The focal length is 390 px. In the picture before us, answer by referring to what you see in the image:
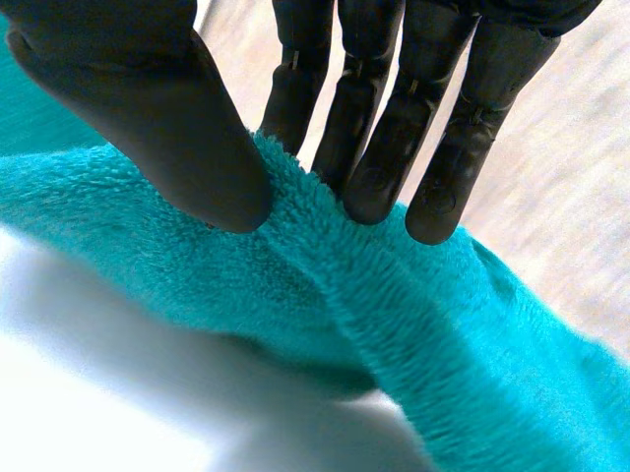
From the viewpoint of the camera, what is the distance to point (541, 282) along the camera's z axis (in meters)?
0.53

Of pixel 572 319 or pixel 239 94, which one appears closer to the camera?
pixel 572 319

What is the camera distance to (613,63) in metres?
0.49

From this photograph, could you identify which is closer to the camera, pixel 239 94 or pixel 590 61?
pixel 590 61

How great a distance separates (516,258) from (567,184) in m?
0.12

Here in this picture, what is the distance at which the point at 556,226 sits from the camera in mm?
518

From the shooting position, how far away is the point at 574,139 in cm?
50.9

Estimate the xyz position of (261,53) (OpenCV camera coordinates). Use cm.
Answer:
(-10.2, -36.5, 78.5)

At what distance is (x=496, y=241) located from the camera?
0.56 meters

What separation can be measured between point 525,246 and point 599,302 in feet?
0.36

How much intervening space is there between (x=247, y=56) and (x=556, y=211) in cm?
64.3

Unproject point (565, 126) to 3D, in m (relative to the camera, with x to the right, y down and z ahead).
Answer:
(0.340, -0.143, 0.514)

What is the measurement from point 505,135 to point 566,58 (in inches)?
4.71

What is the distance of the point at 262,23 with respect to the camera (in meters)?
0.79

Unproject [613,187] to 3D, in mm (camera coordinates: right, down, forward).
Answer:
(383, -58, 486)

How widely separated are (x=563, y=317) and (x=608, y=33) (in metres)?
0.37

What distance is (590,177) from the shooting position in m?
0.50

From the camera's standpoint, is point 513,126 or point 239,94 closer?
point 513,126

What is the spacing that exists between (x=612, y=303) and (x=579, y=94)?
10.79 inches

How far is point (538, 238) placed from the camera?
1.737 ft

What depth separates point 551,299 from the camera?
1.707 feet
